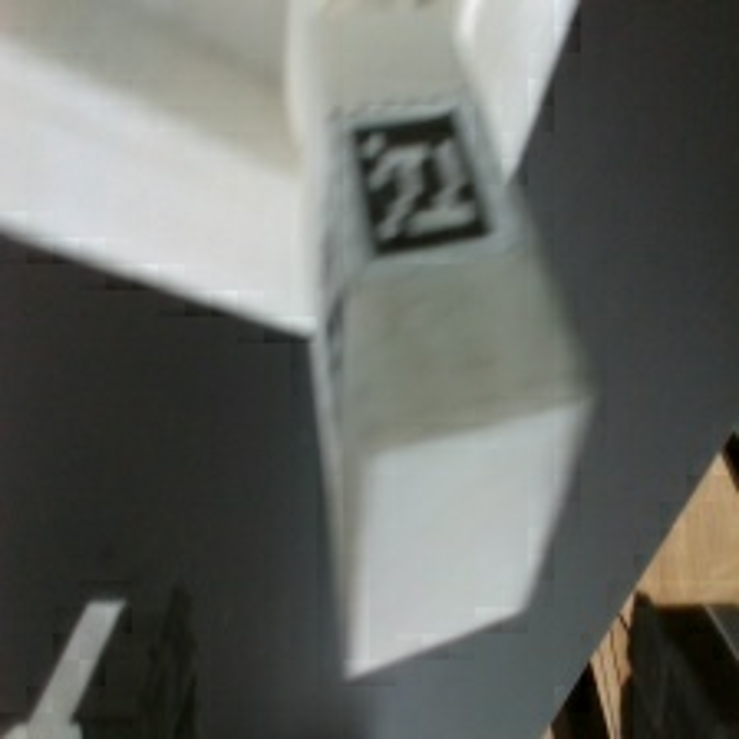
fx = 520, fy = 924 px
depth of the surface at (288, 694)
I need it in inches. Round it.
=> 11
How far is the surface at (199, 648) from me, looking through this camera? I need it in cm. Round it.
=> 26
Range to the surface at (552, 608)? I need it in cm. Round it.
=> 28
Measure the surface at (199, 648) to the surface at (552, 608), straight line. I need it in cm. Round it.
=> 19
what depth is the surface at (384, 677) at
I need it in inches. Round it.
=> 11
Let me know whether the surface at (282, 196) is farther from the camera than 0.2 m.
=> Nope
